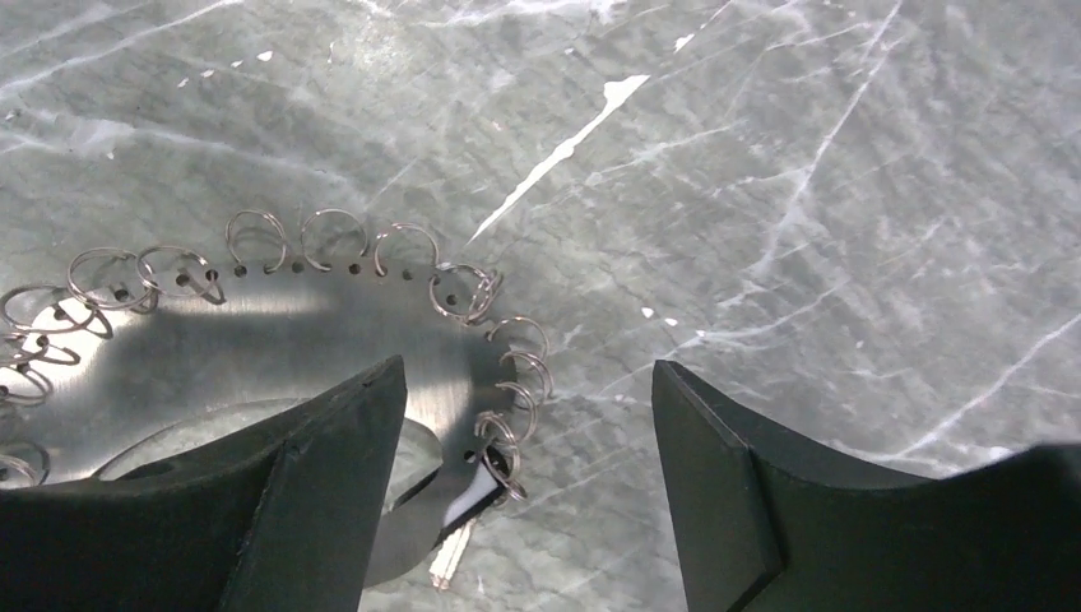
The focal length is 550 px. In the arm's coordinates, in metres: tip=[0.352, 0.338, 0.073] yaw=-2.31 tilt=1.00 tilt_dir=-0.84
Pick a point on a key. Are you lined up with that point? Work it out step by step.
Key: pixel (448, 557)
Spot straight below the gripper: (510, 372)
Error right in the image ≈ -0.021 m
Error up in the image ≈ -0.067 m
Image right, in the arm's axes = (cos(yaw), sin(yaw)) = (cos(-2.31), sin(-2.31)) = (-0.674, -0.739)
Image up, in the arm's axes = (-sin(yaw), cos(yaw)) = (0.739, -0.674)
Move = error right * image right + error up * image up = -0.021 * (-0.674, -0.739) + (-0.067) * (0.739, -0.674) = (-0.035, 0.061) m
Goal = tip + move = (0.352, 0.338) + (-0.035, 0.061) = (0.317, 0.399) m
Length of the move = sqrt((-0.035)^2 + 0.061^2) = 0.070 m
Lined up (within 0.02 m)? 0.070 >= 0.02, so no
